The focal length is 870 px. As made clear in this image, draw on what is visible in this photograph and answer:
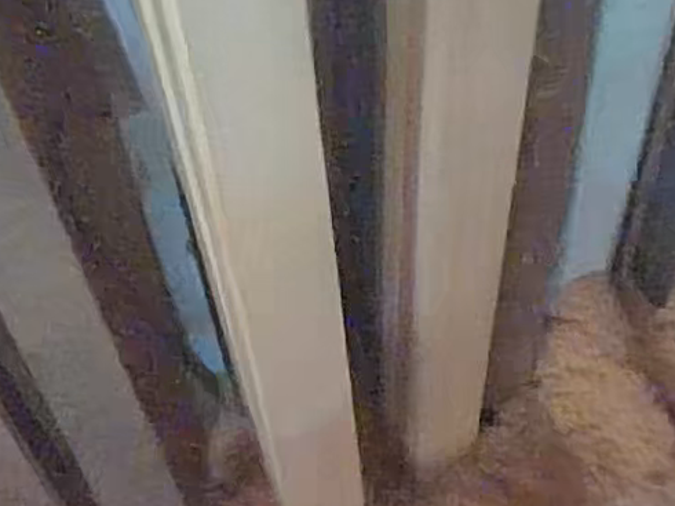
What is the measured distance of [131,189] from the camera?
110.5cm

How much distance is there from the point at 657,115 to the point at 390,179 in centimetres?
47.5

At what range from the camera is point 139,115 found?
3.498 feet

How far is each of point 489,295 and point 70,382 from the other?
1.708ft

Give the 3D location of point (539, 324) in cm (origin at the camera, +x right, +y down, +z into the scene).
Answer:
(29.7, 10.6, 130.7)

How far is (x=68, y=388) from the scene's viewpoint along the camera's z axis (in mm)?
1025

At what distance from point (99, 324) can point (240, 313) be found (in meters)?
0.209

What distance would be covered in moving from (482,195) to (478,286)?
14.4cm

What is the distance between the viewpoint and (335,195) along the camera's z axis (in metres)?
1.078

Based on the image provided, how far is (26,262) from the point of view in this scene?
932mm

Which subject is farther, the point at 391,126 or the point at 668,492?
the point at 668,492

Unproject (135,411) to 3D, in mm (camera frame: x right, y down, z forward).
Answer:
(-255, 200, 1091)

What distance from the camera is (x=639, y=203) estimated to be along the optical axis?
134.5 cm

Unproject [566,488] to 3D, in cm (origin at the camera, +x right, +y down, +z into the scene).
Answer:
(34.1, 35.2, 132.1)

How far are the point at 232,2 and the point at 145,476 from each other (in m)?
0.684

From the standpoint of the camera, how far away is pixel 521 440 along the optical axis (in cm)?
133.1

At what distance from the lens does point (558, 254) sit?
48.85 inches

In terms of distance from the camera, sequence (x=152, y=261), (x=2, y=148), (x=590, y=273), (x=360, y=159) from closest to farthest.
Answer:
1. (x=2, y=148)
2. (x=360, y=159)
3. (x=152, y=261)
4. (x=590, y=273)

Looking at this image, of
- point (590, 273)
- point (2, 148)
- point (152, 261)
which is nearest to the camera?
point (2, 148)

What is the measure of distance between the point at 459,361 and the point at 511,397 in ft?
0.854

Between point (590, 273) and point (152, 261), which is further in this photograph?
point (590, 273)

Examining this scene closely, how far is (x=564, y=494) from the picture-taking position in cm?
132.0

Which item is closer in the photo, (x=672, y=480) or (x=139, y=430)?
(x=139, y=430)
